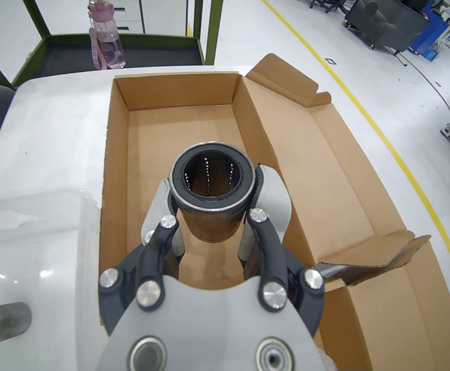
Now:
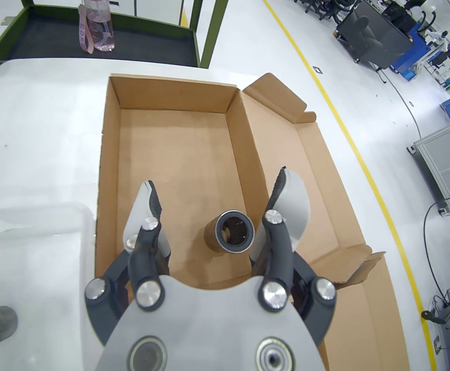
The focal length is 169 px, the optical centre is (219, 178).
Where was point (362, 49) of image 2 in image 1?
[376, 34]
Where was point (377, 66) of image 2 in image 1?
[394, 50]
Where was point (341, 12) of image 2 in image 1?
[347, 2]
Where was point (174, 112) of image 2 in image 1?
[180, 108]
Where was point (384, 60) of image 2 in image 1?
[401, 43]
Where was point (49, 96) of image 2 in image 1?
[64, 107]
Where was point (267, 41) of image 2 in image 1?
[273, 41]
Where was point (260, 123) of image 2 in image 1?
[267, 106]
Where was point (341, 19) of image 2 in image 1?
[348, 9]
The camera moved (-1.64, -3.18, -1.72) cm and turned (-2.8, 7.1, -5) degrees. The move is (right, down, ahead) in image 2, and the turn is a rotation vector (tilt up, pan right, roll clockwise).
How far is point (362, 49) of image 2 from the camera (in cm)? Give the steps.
Match in image 1: (376, 34)
Lens distortion: too large to triangulate
Depth ≈ 243.1 cm
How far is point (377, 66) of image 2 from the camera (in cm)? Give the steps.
Match in image 1: (394, 50)
Lens distortion: too large to triangulate
Depth ≈ 279.6 cm
